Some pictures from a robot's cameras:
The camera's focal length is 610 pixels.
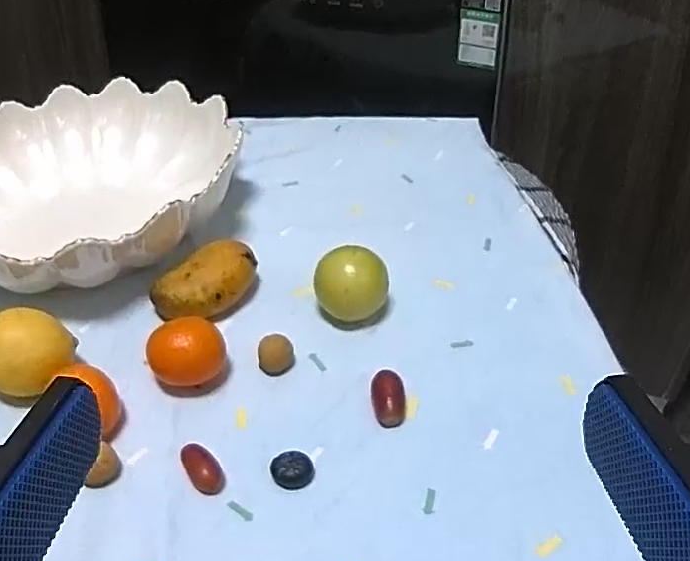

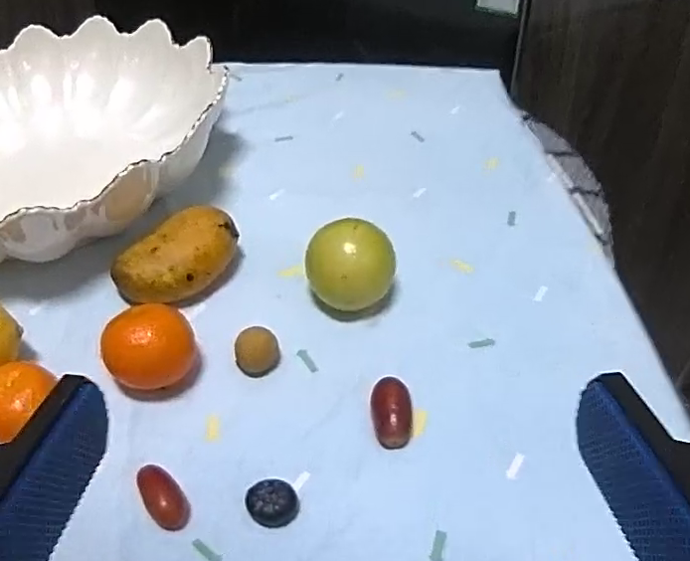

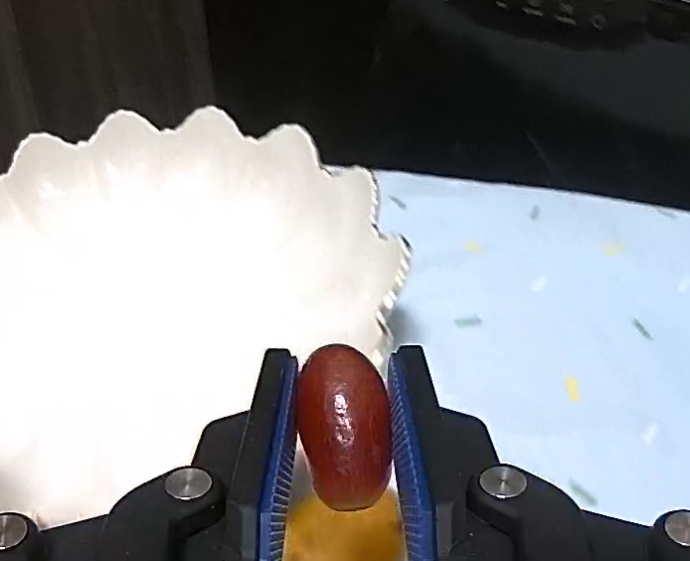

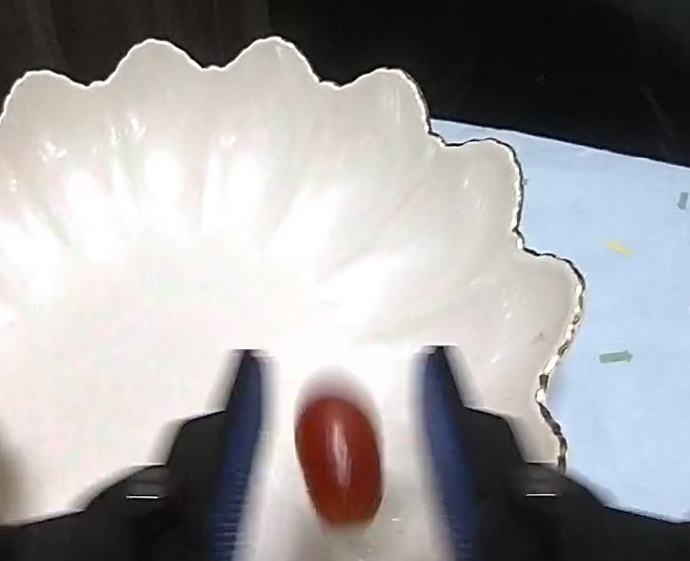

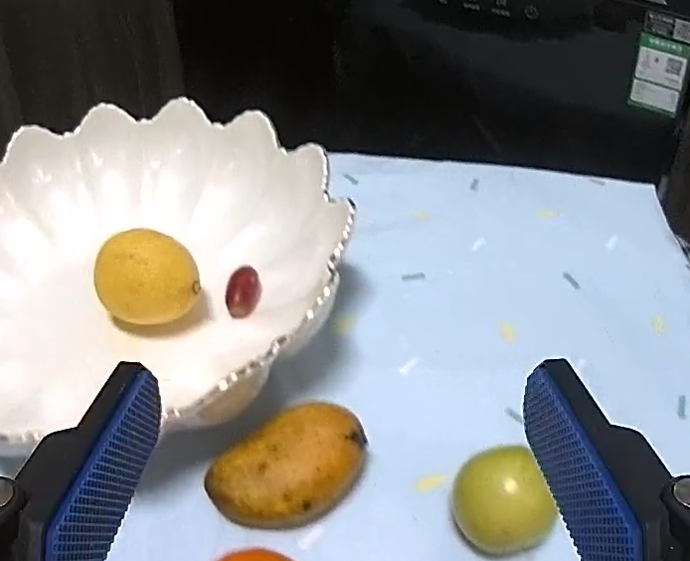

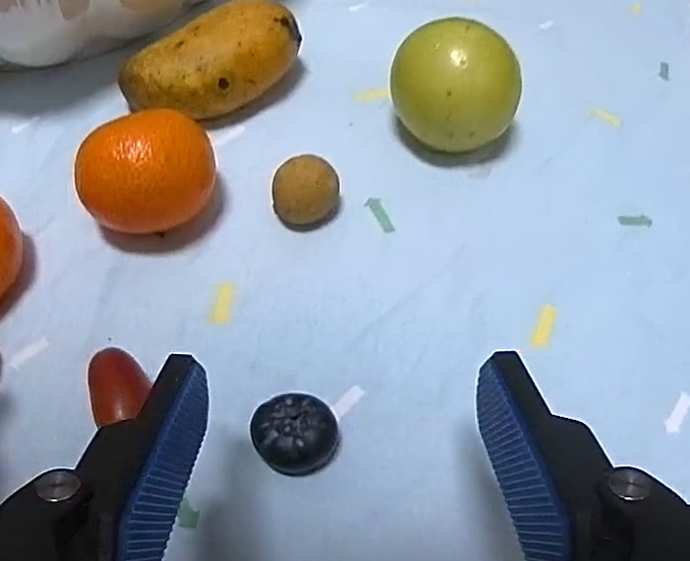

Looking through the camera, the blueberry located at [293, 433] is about 14.7 centimetres away.
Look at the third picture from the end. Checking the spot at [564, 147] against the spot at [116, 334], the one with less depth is the spot at [116, 334].
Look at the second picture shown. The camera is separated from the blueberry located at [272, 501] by 24.0 centimetres.
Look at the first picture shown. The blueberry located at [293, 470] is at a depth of 29.9 centimetres.
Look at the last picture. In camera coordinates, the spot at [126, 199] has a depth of 17.6 centimetres.
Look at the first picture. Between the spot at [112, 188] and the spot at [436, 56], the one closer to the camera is the spot at [112, 188].
